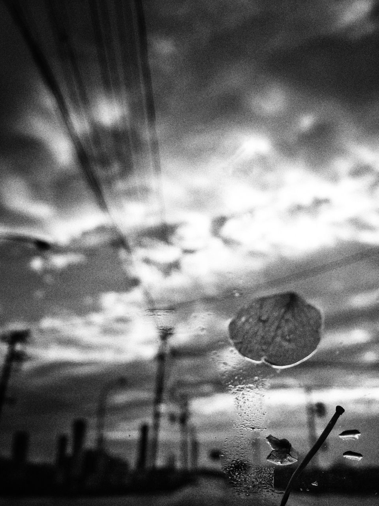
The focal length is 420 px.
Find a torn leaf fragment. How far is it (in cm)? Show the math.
Pixel: (276, 329)
Edge pixels: (229, 332), (321, 326)
Size in pixels = sqrt((321 - 229)**2 + (332 - 326)**2) = 92 px
Physical size ~ 1.8 cm
Distance from the camera = focal length * physical size / size in pixels = 420 * 1.8 / 92 = 8.2 cm
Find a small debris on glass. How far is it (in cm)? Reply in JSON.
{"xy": [281, 451], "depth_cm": 7.7}
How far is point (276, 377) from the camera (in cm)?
9.0
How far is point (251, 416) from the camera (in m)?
0.087
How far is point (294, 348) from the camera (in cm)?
8.3
